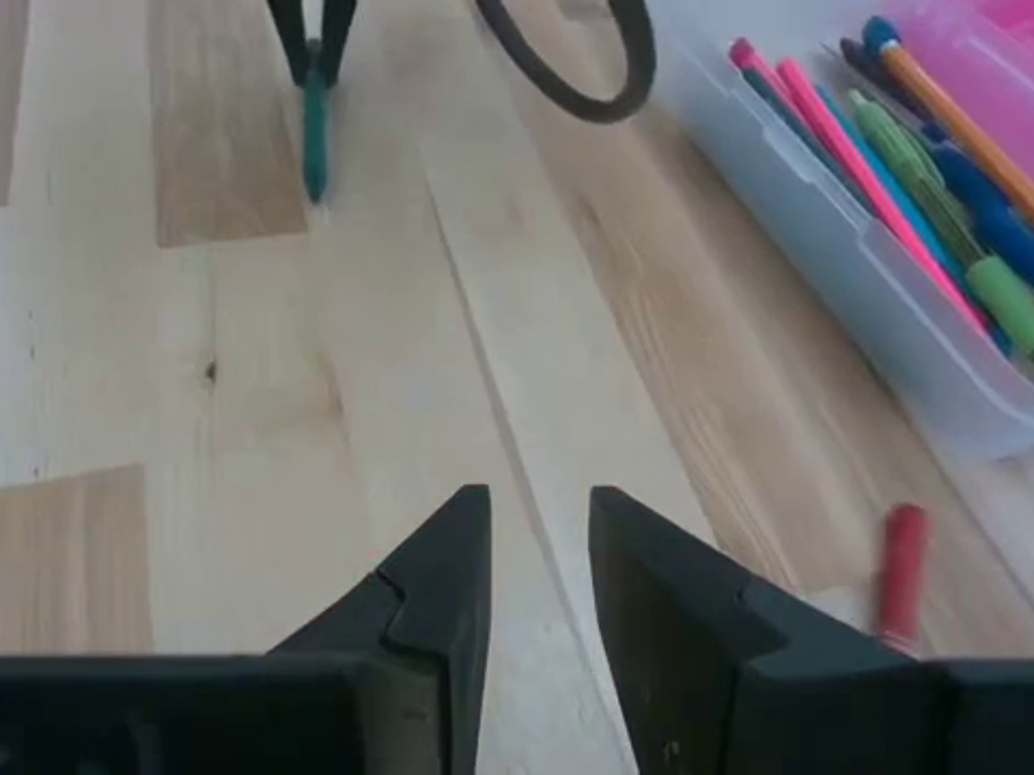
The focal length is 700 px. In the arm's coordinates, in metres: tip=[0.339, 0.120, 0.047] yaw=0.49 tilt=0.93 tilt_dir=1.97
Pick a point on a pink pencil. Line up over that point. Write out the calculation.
Pink pencil: at (808, 104)
Going straight down, the gripper lands at: (486, 620)
Error right in the picture ≈ 0.127 m
Error up in the picture ≈ 0.198 m
Picture right, in the arm's axes = (cos(yaw), sin(yaw)) = (cos(0.49), sin(0.49)) = (0.882, 0.471)
Picture up, in the arm's axes = (-sin(yaw), cos(yaw)) = (-0.471, 0.882)
Move = error right × picture right + error up × picture up = 0.127 × (0.882, 0.471) + 0.198 × (-0.471, 0.882) = (0.019, 0.234) m
Target = tip + move = (0.339, 0.120) + (0.019, 0.234) = (0.358, 0.354) m
Length of the move = √(0.019² + 0.234²) = 0.235 m
Lined up before moving (within 0.02 m)? 0.235 ≥ 0.02, so no
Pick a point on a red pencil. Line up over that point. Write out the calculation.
Red pencil: at (905, 528)
Going straight down, the gripper lands at: (486, 620)
Error right in the picture ≈ 0.116 m
Error up in the picture ≈ 0.028 m
Picture right, in the arm's axes = (cos(yaw), sin(yaw)) = (cos(0.49), sin(0.49)) = (0.882, 0.471)
Picture up, in the arm's axes = (-sin(yaw), cos(yaw)) = (-0.471, 0.882)
Move = error right × picture right + error up × picture up = 0.116 × (0.882, 0.471) + 0.028 × (-0.471, 0.882) = (0.089, 0.079) m
Target = tip + move = (0.339, 0.120) + (0.089, 0.079) = (0.428, 0.199) m
Length of the move = √(0.089² + 0.079²) = 0.119 m
Lined up before moving (within 0.02 m)? 0.119 ≥ 0.02, so no
